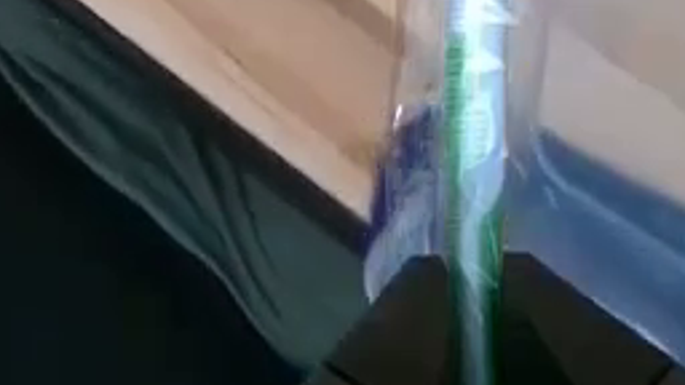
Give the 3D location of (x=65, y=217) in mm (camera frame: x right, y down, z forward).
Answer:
(-230, 20, 743)

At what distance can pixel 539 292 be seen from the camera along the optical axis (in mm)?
91

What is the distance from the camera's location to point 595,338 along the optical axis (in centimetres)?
7.9

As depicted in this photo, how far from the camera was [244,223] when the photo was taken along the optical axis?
619 mm

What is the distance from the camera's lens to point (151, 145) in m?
0.629

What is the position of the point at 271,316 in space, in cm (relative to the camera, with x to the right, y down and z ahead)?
(-5.2, 9.3, 66.6)

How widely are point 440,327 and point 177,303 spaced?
2.159ft

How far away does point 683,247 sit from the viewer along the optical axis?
25.5 cm

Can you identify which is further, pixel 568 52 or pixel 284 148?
pixel 284 148

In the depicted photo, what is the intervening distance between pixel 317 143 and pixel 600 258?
4.85 inches

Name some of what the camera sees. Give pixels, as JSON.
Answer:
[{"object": "clear wrapper", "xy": [485, 6]}]

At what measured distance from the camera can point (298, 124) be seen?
342 mm

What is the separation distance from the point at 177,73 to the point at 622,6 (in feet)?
0.652

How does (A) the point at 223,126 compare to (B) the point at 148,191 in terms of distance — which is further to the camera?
(B) the point at 148,191

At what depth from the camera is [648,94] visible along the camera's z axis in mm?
244

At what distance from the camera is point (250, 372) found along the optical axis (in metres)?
0.705

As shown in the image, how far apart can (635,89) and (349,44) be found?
4.08 inches

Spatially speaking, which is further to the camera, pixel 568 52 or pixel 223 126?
pixel 223 126
